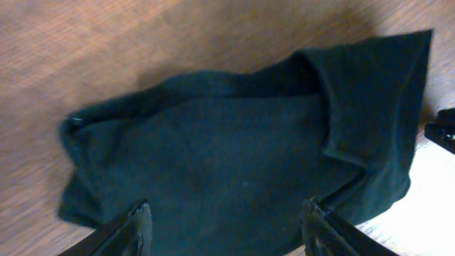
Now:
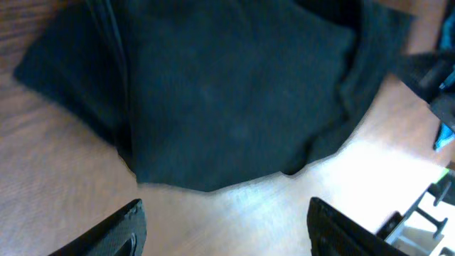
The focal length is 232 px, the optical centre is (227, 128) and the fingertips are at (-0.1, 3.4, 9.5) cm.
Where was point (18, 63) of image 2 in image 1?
[57, 206]
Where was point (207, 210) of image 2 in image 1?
out of view
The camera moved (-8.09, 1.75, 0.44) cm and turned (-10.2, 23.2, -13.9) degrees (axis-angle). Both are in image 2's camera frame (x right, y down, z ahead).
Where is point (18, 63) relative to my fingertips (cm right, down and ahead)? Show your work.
In image 1: (57, 206)
Lens distortion: small
Corrected for the turn = (57, 206) rotated by (10.2, -23.2, 13.9) degrees = (-172, 113)
Parallax in x = -172 - 18 = -190 px
Pixels from centre = -172 - 227 = -399 px
Depth = (focal length * move right - pixels from centre * move ahead) / parallax = (232 * (-8.09) - (-399) * 0.44) / (-190) = (-1876.88 - (-175.56)) / (-190) = -1701.32 / (-190) = 9.0 cm
Right of the camera = (x - centre x) * depth / focal length = (18 - 227) * 9.0 / 232 = -8.1 cm
Down from the camera = (y - centre y) * depth / focal length = (63 - 128) * 9.0 / 232 = -2.5 cm
From the fingertips = (right, down, depth) - fingertips = (-8.1, -2.5, 9.0) - (-0.1, 3.4, 9.5) = (-8.0, -5.9, -0.5) cm
Would the fingertips close on that exact spot? no
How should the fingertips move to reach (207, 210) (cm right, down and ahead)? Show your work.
In image 1: out of view, so can't triangulate
Estimated depth: about 18.8 cm
Right of the camera = (x - centre x) * depth / focal length = (207 - 227) * 18.8 / 232 = -1.6 cm
Down from the camera = (y - centre y) * depth / focal length = (210 - 128) * 18.8 / 232 = 6.6 cm
From the fingertips = (right, down, depth) - fingertips = (-1.6, 6.6, 18.8) - (-0.1, 3.4, 9.5) = (-1.5, 3.2, 9.3) cm
Would the fingertips close on that exact spot? no
